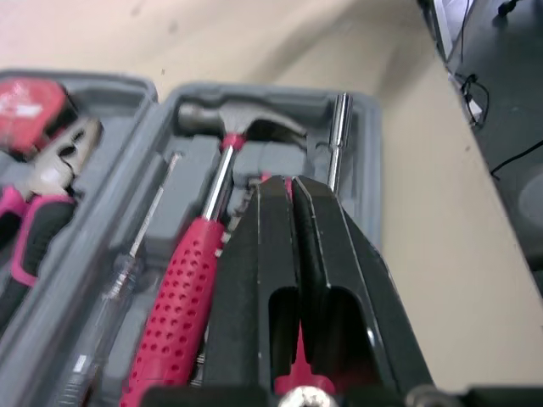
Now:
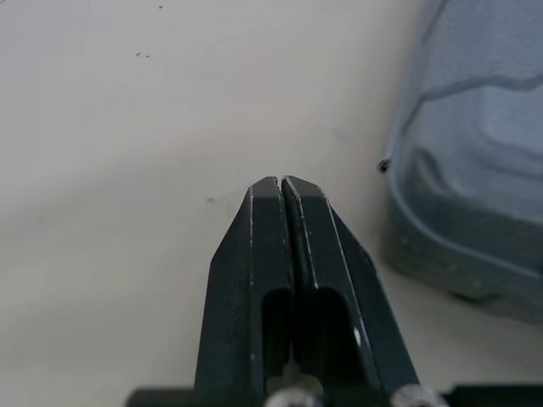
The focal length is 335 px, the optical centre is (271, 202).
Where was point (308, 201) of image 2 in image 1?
on the gripper
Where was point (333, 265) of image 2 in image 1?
on the gripper
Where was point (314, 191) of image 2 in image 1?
on the gripper
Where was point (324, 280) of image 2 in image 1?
on the gripper
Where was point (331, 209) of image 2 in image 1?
on the gripper
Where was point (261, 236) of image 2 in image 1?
on the gripper
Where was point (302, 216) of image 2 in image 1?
on the gripper
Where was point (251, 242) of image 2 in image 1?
on the gripper
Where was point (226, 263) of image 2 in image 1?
on the gripper
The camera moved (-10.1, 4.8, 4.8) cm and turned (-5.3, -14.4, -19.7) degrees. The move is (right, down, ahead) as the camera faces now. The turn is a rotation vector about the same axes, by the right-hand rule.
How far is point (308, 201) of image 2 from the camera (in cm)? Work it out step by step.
Match in image 1: it moves with the camera, so can't triangulate
Depth by eye: about 7.3 cm
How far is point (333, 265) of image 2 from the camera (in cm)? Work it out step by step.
Match in image 1: it moves with the camera, so can't triangulate
Depth by eye: about 6.1 cm
